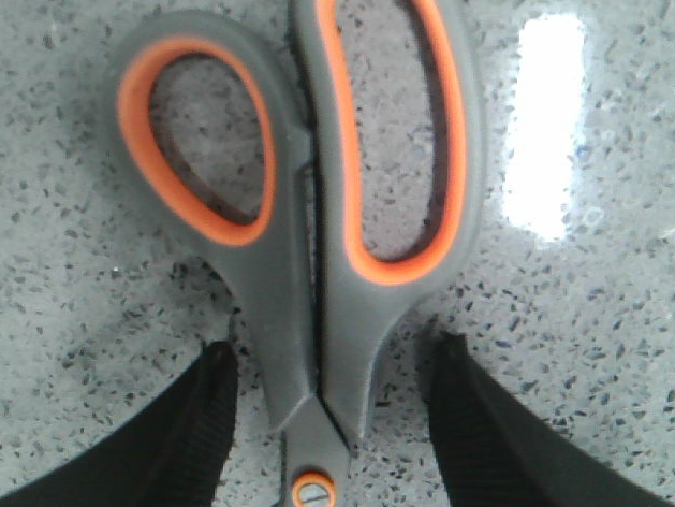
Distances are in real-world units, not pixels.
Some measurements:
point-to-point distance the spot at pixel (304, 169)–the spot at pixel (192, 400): 5 cm.
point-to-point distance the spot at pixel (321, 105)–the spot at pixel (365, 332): 5 cm.
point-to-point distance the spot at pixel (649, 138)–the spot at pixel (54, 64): 13 cm.
